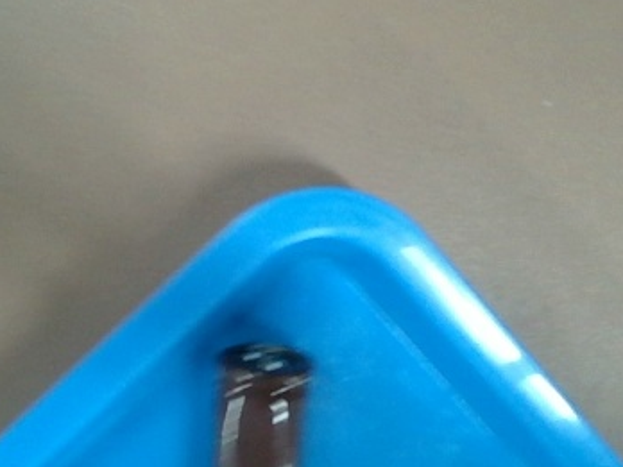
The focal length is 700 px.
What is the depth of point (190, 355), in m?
0.221
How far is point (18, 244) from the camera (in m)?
0.215
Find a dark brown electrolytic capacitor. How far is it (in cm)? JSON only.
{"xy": [258, 453], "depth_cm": 19.3}
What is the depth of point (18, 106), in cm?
20.8
